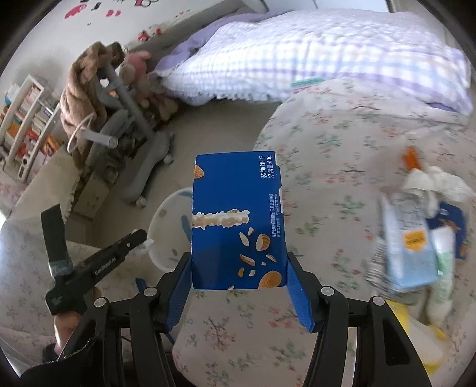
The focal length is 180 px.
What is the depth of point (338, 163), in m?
0.237
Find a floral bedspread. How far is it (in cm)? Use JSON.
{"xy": [339, 137], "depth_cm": 25.4}
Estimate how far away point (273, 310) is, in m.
0.196
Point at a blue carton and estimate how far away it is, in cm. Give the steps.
Pixel: (238, 246)
Opposite edges: (192, 221), (283, 219)
Apparent size = √((283 - 192)² + (221 - 219)²) = 91 px
Actual size ≈ 5.7 cm
Distance from the camera = focal length · actual size / apparent size = 180 · 5.7 / 91 = 11.3 cm
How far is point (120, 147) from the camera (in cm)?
132.3
